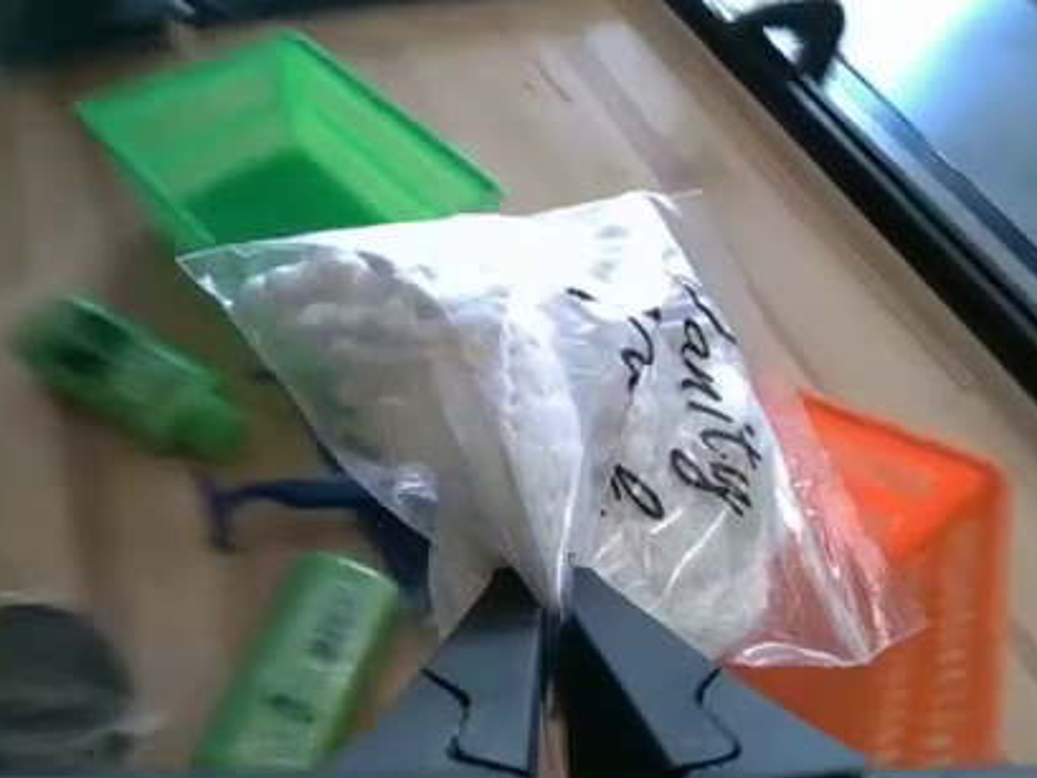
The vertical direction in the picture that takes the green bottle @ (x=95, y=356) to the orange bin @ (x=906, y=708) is down.
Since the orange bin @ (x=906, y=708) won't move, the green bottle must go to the right in the image to meet it.
